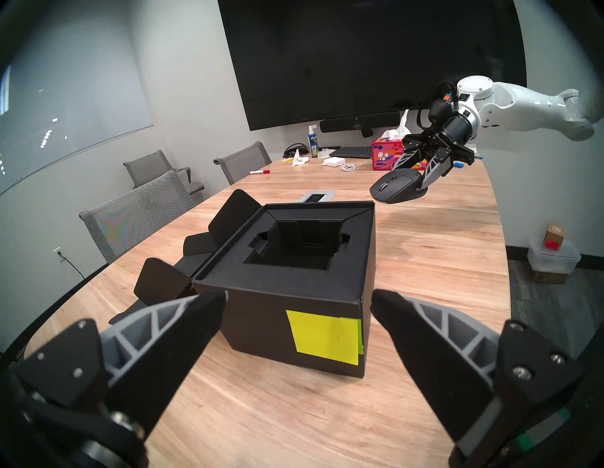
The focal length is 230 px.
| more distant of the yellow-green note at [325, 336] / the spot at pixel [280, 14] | the spot at pixel [280, 14] |
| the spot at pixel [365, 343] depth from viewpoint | 26.9 cm |
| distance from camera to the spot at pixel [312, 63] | 119.3 cm |
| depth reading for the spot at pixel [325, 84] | 123.1 cm |
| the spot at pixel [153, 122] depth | 227.0 cm |
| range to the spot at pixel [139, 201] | 88.6 cm |
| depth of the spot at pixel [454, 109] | 37.6 cm |
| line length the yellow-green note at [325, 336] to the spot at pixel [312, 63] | 142.3 cm |
